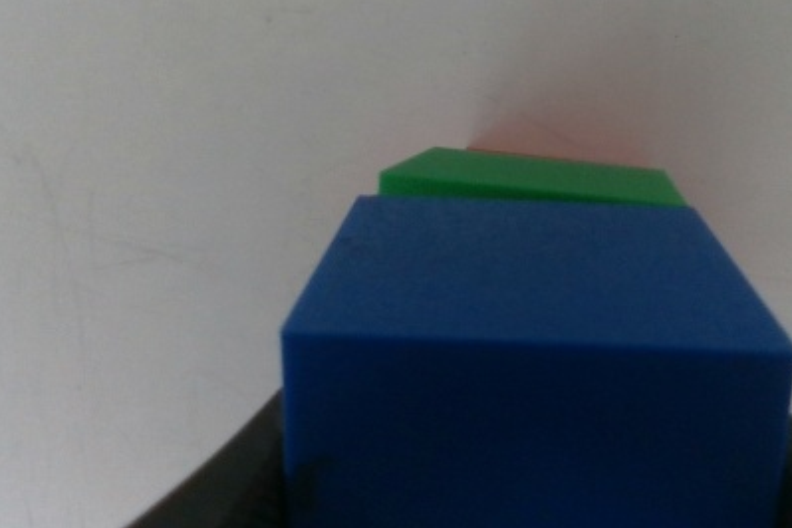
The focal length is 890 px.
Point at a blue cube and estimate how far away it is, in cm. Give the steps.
Location: (527, 380)
Opposite edges: (284, 386), (791, 386)
Span in pixels = 791 - 284 = 507 px
Actual span ≈ 5.2 cm
Depth = focal length * actual span / span in pixels = 890 * 5.2 / 507 = 9.1 cm
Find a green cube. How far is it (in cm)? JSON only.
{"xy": [527, 175], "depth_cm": 21.4}
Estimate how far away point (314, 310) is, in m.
0.10
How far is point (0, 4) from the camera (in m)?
0.25
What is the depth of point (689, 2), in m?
0.23
